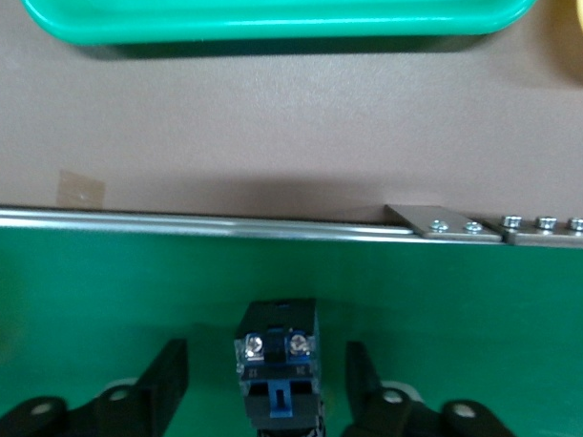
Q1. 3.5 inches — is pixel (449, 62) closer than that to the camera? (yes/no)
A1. No.

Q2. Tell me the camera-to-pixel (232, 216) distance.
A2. It's 8.9 inches away.

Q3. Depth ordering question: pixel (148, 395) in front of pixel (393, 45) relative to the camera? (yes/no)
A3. Yes.

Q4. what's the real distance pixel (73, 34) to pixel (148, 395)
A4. Roughly 6.9 inches in a straight line.

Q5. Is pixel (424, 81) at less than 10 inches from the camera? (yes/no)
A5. Yes.

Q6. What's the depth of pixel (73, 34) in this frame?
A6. Maybe 7.2 inches.

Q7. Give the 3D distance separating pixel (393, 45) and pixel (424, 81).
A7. I get 1.0 inches.

